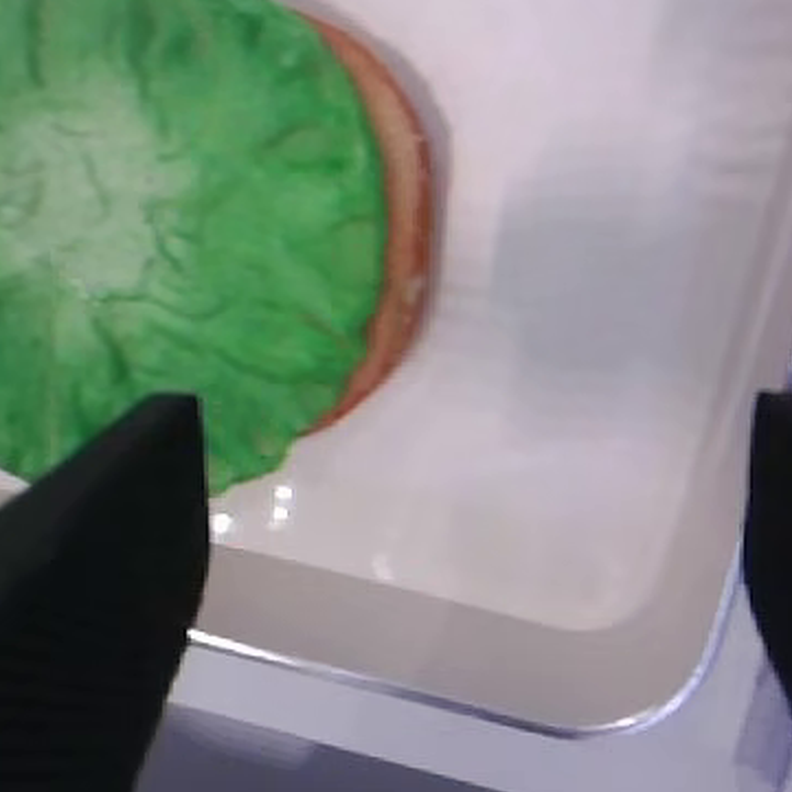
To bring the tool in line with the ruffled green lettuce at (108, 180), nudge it left.
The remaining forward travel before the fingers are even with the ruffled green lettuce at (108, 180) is 0.106 metres.
